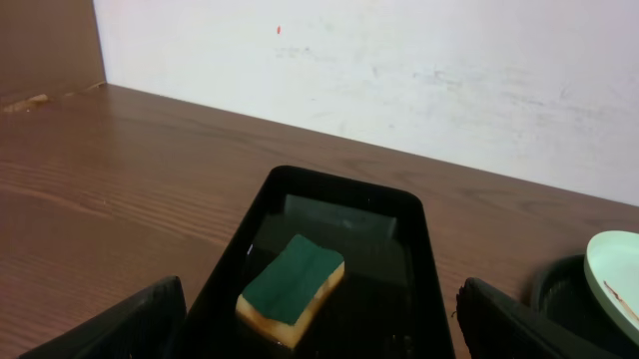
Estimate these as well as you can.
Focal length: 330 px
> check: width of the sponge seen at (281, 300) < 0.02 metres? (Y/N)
N
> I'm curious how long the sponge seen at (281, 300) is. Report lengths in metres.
Approx. 0.091 metres
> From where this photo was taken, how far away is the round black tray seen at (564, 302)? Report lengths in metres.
Approx. 0.333 metres
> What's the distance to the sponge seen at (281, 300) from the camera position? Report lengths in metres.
Approx. 0.254 metres
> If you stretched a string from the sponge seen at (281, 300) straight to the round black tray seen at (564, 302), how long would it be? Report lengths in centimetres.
Approx. 29.7 centimetres
